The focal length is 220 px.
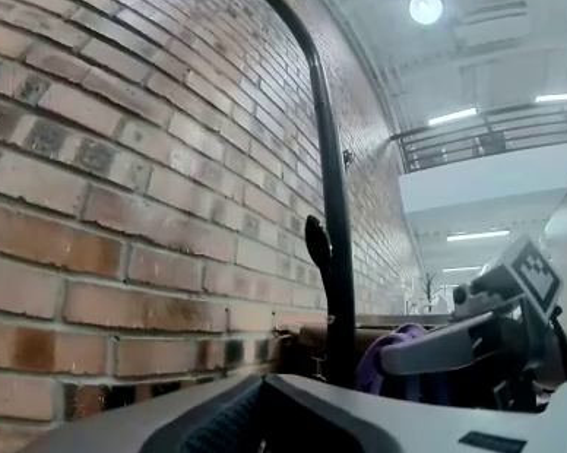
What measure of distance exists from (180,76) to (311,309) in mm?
628

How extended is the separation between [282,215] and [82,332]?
0.459 m

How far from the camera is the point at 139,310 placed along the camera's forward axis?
0.776 feet

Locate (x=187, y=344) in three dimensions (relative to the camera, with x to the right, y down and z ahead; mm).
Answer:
(-142, 173, 278)

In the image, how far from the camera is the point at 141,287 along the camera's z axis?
247 mm

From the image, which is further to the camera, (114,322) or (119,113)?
(119,113)

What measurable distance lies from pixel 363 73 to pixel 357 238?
3.354 meters

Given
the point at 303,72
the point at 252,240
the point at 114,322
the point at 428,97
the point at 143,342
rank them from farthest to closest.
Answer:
the point at 428,97, the point at 303,72, the point at 252,240, the point at 143,342, the point at 114,322

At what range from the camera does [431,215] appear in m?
3.325

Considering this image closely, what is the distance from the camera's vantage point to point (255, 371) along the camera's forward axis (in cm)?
36.9

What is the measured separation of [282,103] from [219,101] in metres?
0.293

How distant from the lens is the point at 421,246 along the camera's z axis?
4.488 meters

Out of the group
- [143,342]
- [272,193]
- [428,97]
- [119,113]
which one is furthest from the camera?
[428,97]

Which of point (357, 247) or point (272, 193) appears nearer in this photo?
point (272, 193)

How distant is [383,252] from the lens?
4.968 ft

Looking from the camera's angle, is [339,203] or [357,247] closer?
[339,203]

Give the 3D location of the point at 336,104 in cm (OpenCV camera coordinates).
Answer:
(31.1, -70.6, 122.4)

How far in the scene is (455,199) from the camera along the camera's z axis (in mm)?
2999

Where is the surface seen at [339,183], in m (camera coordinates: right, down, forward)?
(0.057, -0.044, 0.224)

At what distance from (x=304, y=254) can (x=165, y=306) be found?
40.0 centimetres

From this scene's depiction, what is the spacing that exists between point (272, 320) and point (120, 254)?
0.324 m

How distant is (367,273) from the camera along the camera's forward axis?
1.088 m

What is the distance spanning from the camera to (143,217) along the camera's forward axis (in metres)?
0.273
